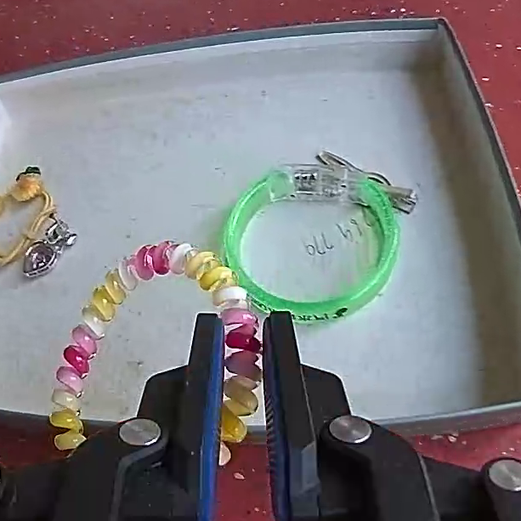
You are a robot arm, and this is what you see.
Q1. If the green wristband were knocked directly away from the silver pendant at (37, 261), would it slide toward the left or right edge of the picture?
A1. right

Q2. Suppose the silver pendant and the green wristband swapped spots. In the image, which side of the silver pendant would the green wristband then be on: left or right?
A2. left

